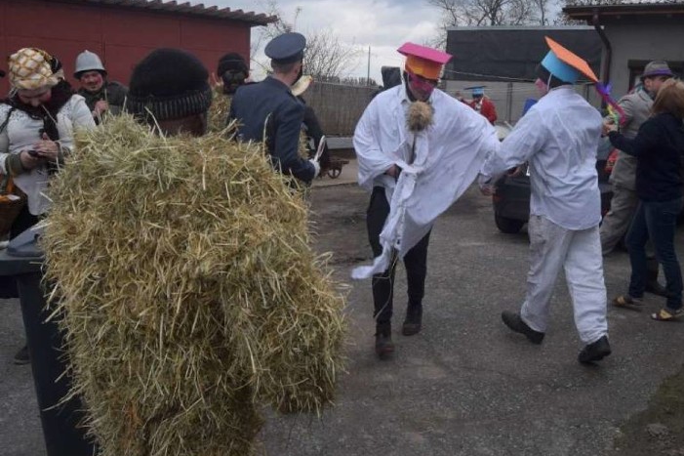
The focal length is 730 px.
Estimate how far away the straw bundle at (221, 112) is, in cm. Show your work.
Endpoints: (220, 87), (212, 131)
Physical span ≈ 38.4 cm
Span in pixels = √((220 − 212)² + (131 − 87)²) = 45 px
Distance from the camera = focal length × physical span / span in pixels = 730 × 38.4 / 45 = 622.9 cm
